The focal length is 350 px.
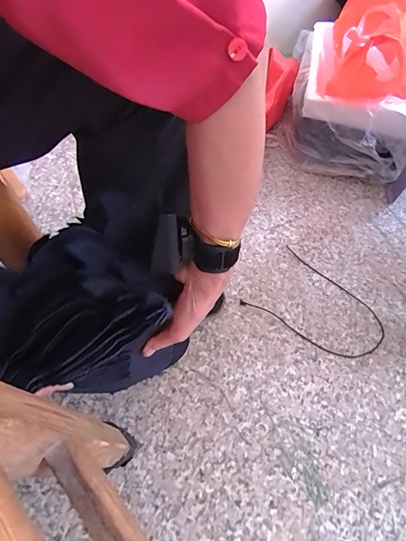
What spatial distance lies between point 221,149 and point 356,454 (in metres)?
0.457

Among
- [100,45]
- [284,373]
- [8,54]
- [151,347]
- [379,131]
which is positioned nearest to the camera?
[100,45]

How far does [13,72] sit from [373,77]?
543 millimetres

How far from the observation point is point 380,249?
2.112 ft

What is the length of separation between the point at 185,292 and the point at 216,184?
0.507 feet

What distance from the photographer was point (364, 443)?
491mm

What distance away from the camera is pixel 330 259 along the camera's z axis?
643mm

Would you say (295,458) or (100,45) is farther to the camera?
(295,458)

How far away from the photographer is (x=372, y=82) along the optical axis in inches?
22.12

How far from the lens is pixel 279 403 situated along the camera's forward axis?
0.530 meters

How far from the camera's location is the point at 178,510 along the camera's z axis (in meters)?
0.480

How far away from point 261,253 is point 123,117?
16.18 inches

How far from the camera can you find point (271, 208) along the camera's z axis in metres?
0.712

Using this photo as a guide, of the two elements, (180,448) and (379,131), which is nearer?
(180,448)

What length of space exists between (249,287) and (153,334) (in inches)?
9.80

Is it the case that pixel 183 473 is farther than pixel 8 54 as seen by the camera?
Yes

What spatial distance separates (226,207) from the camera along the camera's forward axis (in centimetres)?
30.5

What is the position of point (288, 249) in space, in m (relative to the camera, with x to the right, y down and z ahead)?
(0.168, -0.042, 0.659)

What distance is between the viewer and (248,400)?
53.6 cm

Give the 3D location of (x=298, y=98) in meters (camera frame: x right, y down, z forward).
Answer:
(0.199, -0.358, 0.677)

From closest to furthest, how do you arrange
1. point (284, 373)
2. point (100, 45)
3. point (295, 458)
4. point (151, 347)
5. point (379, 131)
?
1. point (100, 45)
2. point (151, 347)
3. point (295, 458)
4. point (284, 373)
5. point (379, 131)

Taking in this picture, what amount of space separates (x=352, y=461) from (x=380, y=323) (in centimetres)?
21.5

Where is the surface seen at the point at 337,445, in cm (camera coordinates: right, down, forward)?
(19.2, 24.3, 49.3)
